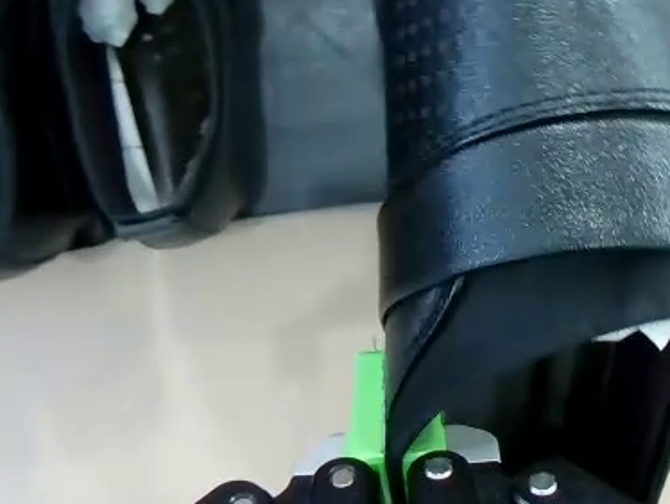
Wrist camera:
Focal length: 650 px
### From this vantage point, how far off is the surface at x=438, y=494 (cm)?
The camera is 10.0 centimetres from the surface at x=438, y=494.

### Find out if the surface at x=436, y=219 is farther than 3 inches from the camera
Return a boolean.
true

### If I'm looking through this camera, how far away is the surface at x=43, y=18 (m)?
About 0.291 metres from the camera.

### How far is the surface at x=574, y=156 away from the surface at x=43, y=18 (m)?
~0.289 metres

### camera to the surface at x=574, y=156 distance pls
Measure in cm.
I'd say 9.3 centimetres.

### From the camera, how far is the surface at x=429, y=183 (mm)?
Its depth is about 104 millimetres.

